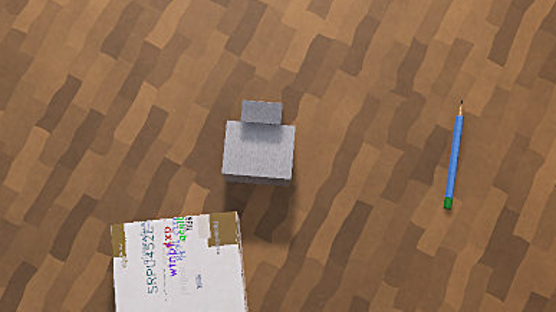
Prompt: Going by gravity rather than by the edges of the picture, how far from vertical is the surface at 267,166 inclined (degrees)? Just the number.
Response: 90

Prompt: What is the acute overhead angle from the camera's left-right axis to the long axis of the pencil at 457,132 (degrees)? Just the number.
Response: 80

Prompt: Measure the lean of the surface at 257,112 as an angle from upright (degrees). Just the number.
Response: 79

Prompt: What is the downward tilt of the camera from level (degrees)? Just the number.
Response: 81

